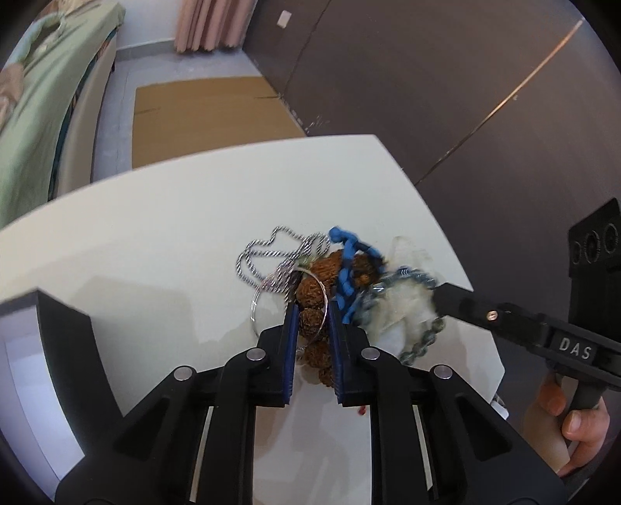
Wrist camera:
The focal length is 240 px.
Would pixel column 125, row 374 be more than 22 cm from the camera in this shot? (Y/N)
N.
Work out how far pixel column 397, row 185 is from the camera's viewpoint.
25.2 cm.
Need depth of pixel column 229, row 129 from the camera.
79.3 cm.
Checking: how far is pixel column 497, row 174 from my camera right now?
41.5 cm.
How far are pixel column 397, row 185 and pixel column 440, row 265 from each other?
10.2 cm.
